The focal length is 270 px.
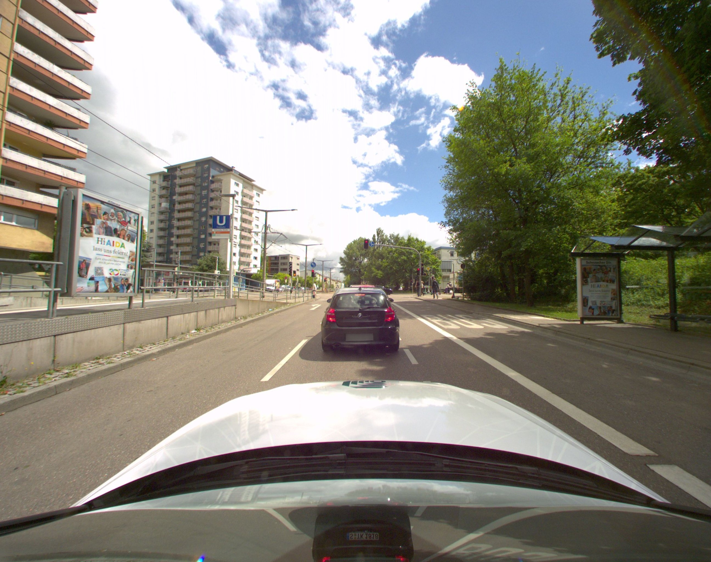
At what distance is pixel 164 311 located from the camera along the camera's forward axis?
21.5 ft

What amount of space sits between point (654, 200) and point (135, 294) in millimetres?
33223

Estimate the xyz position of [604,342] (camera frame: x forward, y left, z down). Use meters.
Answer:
(6.09, -5.57, 1.42)

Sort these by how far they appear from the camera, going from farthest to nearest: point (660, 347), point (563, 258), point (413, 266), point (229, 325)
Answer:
1. point (413, 266)
2. point (563, 258)
3. point (229, 325)
4. point (660, 347)

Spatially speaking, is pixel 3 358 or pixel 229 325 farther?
pixel 229 325

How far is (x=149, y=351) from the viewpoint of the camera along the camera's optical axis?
553cm

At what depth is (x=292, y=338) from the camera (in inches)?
284

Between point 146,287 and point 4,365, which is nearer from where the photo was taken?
point 4,365

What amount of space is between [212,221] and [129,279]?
16.8 ft

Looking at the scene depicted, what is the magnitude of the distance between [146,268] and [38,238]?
26979mm

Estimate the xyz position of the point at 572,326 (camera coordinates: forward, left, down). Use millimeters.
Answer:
(8114, -6470, 1408)

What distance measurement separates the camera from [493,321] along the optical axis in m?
10.3

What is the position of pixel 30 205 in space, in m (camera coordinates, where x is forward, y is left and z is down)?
(20.95, 26.03, -5.70)

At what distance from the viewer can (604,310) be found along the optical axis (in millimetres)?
8995

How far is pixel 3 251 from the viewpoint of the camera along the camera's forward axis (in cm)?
2075

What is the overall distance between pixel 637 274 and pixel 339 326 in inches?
679

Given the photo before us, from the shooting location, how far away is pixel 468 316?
1196cm

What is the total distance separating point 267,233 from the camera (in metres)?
29.1

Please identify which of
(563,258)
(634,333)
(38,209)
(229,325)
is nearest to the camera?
(634,333)

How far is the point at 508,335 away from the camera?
751 cm

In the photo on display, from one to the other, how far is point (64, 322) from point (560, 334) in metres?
10.8

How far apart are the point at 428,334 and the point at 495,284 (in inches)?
580

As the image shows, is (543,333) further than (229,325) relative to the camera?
No
